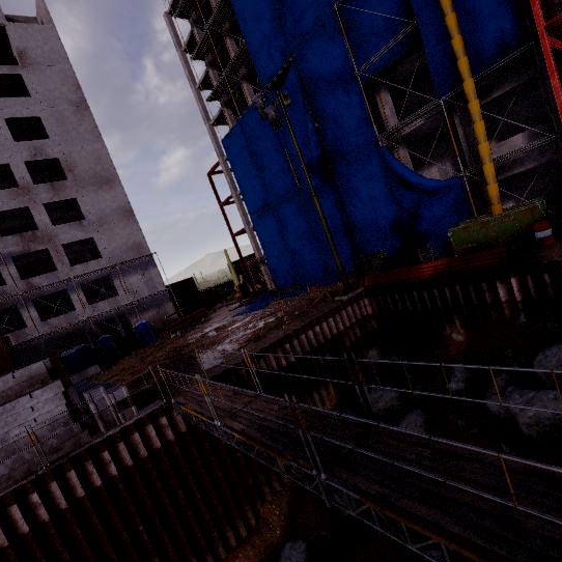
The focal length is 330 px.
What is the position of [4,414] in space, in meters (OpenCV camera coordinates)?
(-8.34, 4.03, 9.58)

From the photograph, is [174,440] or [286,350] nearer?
[174,440]

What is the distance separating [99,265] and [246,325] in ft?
64.1

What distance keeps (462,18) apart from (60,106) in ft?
113

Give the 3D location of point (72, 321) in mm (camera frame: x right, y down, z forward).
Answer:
(-19554, 3876, 30328)

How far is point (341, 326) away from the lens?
17.0m

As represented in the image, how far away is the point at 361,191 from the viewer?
23322 mm

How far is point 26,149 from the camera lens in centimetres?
3060

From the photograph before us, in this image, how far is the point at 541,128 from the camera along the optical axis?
1683 cm

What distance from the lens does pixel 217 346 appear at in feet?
59.7

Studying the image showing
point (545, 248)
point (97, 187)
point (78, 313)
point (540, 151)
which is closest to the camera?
point (545, 248)

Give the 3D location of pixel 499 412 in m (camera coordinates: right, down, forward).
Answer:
(6.39, 3.87, 9.71)

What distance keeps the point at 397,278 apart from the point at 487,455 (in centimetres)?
1252

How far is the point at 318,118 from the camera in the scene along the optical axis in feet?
78.8

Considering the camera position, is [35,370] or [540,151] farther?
[540,151]

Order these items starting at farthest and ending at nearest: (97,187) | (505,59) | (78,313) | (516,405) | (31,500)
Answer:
1. (97,187)
2. (78,313)
3. (505,59)
4. (31,500)
5. (516,405)

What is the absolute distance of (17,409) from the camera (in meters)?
9.76

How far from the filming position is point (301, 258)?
30337mm

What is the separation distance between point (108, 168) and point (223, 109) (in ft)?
43.6

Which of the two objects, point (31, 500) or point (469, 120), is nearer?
point (31, 500)

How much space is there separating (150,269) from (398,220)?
25.4 metres

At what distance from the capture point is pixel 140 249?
115 ft

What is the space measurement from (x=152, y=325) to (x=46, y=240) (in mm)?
12423
